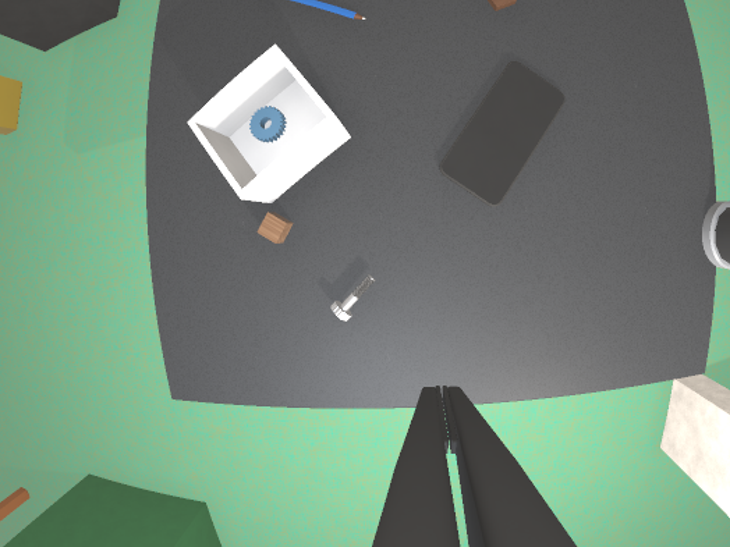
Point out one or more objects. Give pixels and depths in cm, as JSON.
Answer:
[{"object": "phone", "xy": [503, 134], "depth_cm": 38.9}, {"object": "block", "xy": [275, 227], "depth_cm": 41.4}, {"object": "gear", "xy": [263, 119], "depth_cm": 41.1}, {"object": "pencil", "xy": [309, 2], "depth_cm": 39.3}, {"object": "bolt", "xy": [351, 299], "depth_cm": 42.2}, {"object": "bin", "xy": [252, 153], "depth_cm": 42.9}]

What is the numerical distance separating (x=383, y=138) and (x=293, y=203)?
0.401ft

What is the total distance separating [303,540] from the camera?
1.258 meters

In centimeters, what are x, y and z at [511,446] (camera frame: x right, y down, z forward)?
(45.6, 54.8, 111.8)

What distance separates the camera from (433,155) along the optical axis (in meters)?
0.409

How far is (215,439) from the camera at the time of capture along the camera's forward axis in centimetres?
123.6

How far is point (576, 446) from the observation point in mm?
1094

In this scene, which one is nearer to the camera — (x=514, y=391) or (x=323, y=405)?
(x=514, y=391)

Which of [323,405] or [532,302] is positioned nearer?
[532,302]

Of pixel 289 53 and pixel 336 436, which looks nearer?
pixel 289 53

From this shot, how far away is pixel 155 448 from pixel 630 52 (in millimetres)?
1734

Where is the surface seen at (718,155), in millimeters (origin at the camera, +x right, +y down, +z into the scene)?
(1165, -402, 914)

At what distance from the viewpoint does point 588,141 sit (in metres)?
0.385

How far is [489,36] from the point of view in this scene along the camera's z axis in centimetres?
38.3

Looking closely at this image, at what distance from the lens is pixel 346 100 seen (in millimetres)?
412

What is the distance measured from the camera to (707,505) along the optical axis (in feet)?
3.474

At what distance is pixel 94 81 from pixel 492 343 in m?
1.575

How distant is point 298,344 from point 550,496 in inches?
47.19
